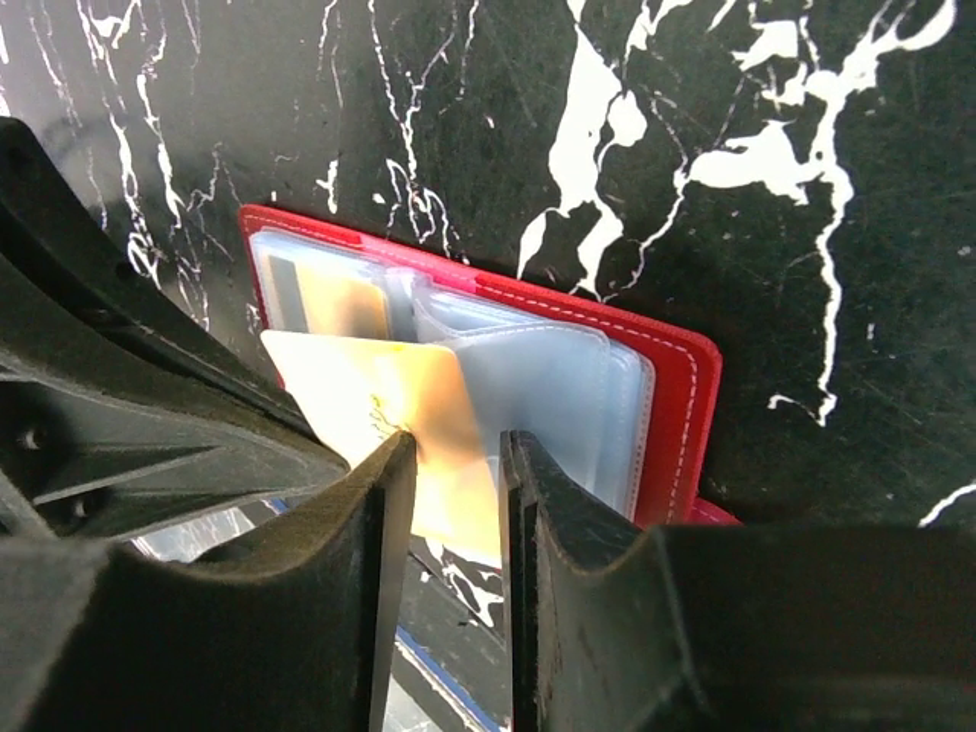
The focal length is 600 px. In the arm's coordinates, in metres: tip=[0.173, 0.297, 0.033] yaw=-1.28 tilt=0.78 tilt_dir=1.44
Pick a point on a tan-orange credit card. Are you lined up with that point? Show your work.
Tan-orange credit card: at (360, 389)
Going straight down, the gripper lands at: (456, 439)
Error right in the image ≈ -0.021 m
Error up in the image ≈ 0.010 m
Image right, in the arm's axes = (cos(yaw), sin(yaw)) = (cos(-1.28), sin(-1.28)) = (0.287, -0.958)
Image up, in the arm's axes = (-sin(yaw), cos(yaw)) = (0.958, 0.287)
Move = error right · image right + error up · image up = -0.021 · (0.287, -0.958) + 0.010 · (0.958, 0.287) = (0.004, 0.023) m
Target = tip + move = (0.173, 0.297) + (0.004, 0.023) = (0.177, 0.320) m
Length of the move = √(0.004² + 0.023²) = 0.023 m
Lined up (within 0.02 m)? 0.023 ≥ 0.02, so no
